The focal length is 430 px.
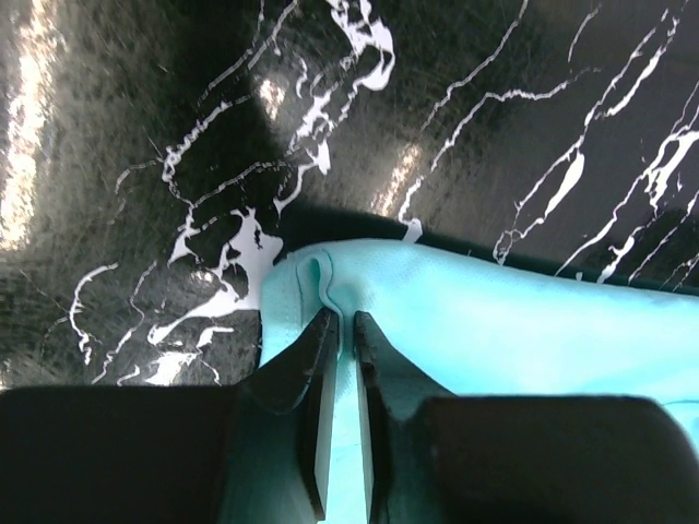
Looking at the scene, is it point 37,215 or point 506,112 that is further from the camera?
point 506,112

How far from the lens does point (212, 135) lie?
114 mm

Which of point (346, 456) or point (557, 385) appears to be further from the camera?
point (557, 385)

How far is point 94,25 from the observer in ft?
0.304

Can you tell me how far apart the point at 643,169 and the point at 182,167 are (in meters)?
0.188

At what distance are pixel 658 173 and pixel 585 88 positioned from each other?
7.0 cm

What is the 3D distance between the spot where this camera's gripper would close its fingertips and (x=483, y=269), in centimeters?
6.6

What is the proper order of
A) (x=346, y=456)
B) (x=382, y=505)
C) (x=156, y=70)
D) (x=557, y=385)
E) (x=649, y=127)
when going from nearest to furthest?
(x=382, y=505) → (x=156, y=70) → (x=649, y=127) → (x=346, y=456) → (x=557, y=385)

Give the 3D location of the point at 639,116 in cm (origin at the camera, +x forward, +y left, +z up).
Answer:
(16.6, -11.4, 5.9)

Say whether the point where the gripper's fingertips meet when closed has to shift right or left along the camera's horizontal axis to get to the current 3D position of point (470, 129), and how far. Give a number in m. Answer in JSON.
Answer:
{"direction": "right", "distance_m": 0.042}

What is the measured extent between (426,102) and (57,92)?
0.319 feet

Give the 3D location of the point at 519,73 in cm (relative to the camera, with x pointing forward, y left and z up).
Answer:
(13.6, -5.4, 6.2)

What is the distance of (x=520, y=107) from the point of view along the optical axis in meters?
0.144

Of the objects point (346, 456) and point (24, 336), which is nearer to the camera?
point (24, 336)

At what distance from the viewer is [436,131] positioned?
0.451 ft

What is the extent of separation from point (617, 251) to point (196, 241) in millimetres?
198

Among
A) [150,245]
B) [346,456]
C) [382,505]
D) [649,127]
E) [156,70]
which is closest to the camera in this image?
[382,505]

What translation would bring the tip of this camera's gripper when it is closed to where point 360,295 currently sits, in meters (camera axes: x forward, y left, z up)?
(0.003, -0.005, 0.009)

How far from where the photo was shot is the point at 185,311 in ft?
0.464

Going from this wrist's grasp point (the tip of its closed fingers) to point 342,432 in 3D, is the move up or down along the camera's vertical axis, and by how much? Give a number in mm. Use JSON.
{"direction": "down", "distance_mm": 60}

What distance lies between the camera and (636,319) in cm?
24.4

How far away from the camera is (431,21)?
0.385 feet

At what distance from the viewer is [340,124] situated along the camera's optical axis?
0.125m

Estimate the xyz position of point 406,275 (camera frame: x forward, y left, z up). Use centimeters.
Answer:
(15.9, -2.1, -0.4)

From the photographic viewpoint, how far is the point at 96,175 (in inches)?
4.30

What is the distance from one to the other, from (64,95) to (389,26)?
8.2 centimetres

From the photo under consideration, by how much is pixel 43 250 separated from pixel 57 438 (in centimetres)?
10.5
